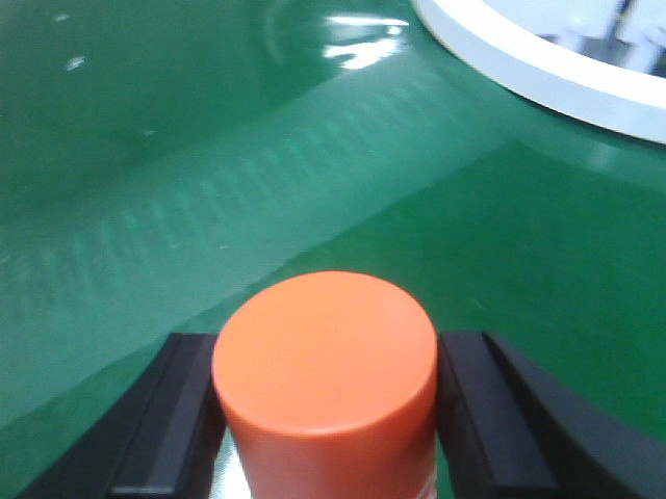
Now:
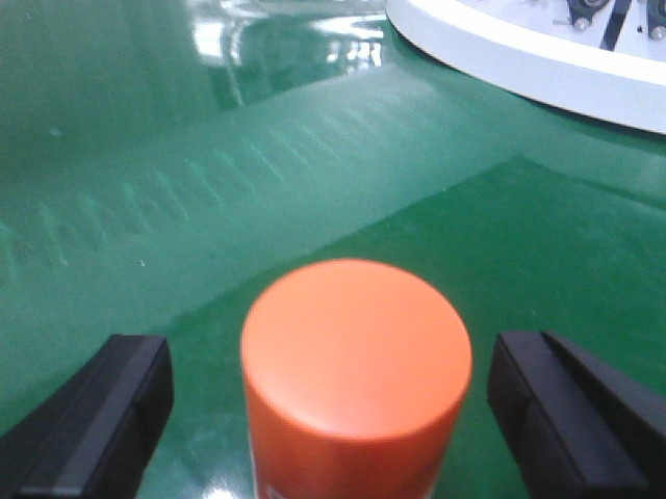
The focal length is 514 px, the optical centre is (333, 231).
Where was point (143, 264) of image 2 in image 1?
[223, 247]
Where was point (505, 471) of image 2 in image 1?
hidden
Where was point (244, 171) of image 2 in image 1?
[285, 168]
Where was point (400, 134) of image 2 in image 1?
[405, 129]
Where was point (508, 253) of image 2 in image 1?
[469, 238]
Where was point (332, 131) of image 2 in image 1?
[352, 127]
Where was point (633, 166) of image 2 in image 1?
[585, 159]
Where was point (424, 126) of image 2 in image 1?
[425, 120]
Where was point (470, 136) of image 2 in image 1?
[461, 130]
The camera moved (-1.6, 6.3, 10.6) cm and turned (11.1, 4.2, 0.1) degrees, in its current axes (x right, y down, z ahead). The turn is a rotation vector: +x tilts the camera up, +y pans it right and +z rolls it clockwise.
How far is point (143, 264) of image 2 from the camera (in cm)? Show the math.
In image 1: (223, 247)
Lens distortion: small
Corrected for the turn = (223, 247) rotated by (-11.1, -4.2, -0.1) degrees = (180, 350)
Shift in y = 350 - 264 = 86 px
Pixels from centre = 350 - 231 = 119 px
Depth = (focal length · move down - pixels from centre · move ahead) / shift = (514 · 6.3 - 119 · 10.6) / 86 = (3238.2 - 1261.4) / 86 = 1976.8 / 86 = 23.0 cm
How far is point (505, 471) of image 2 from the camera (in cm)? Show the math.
In image 1: hidden, so can't triangulate
Estimated depth ≈ 16.2 cm
